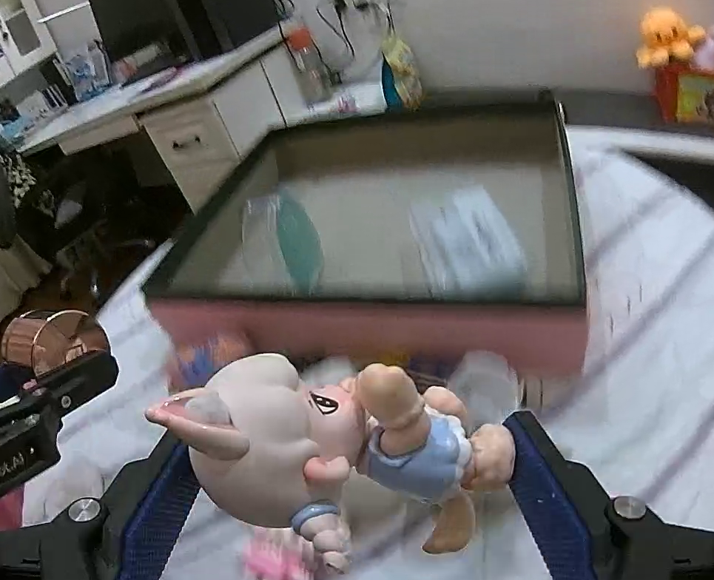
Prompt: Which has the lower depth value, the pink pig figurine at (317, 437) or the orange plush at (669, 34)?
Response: pink pig figurine

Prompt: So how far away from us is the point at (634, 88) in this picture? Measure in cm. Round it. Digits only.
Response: 108

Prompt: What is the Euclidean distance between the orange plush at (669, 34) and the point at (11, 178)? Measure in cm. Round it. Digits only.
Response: 223

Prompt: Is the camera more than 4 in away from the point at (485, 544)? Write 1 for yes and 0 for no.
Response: 1

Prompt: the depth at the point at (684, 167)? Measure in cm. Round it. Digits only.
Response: 85

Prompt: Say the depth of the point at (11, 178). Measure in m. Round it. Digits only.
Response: 1.40

